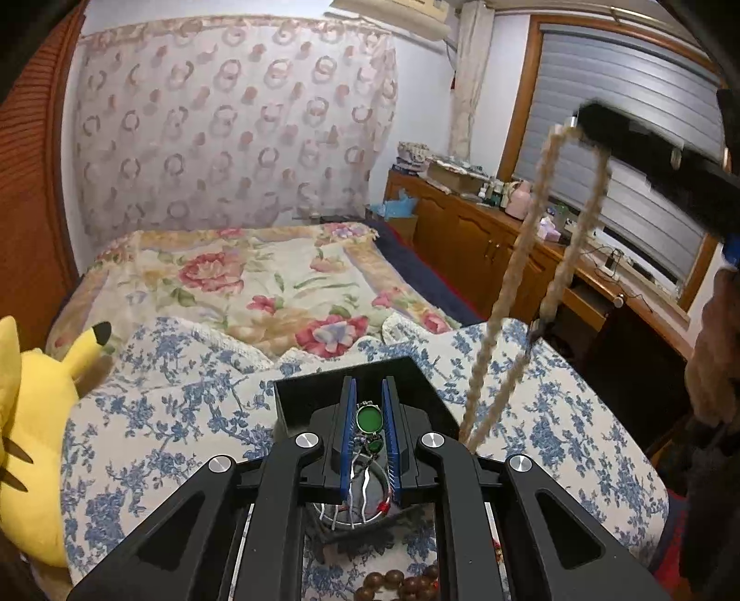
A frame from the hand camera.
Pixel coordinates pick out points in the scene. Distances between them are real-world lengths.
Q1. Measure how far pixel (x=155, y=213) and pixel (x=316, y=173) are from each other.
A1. 118 centimetres

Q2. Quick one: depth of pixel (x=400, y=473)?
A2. It's about 7 centimetres away.

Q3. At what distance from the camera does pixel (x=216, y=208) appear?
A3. It's about 164 centimetres away.

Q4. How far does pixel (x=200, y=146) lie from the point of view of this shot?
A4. About 133 centimetres.

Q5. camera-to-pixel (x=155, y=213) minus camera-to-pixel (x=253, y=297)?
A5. 58 centimetres behind.

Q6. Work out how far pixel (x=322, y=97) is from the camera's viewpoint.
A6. That's 149 centimetres.

